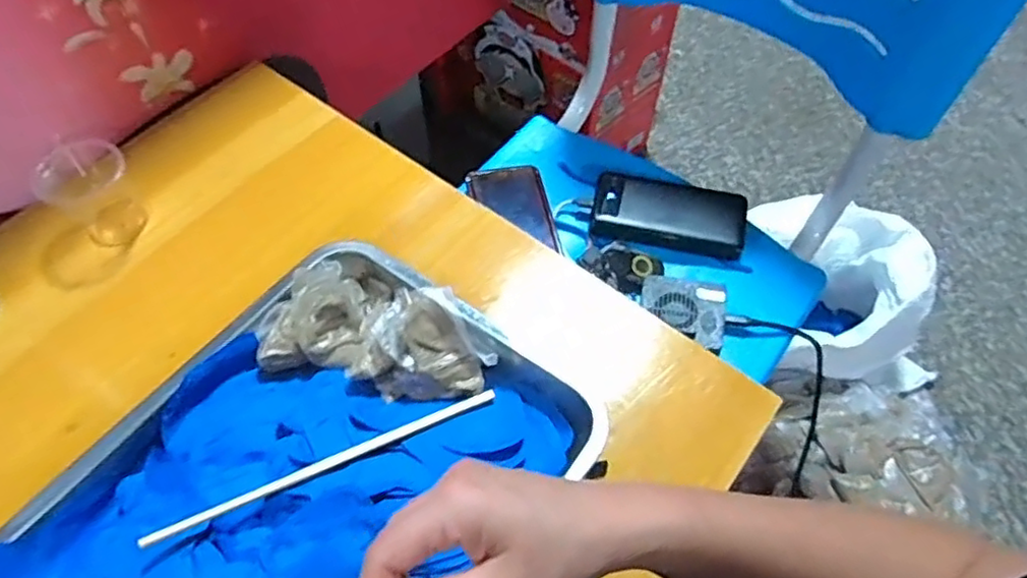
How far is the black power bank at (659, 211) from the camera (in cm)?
66.7
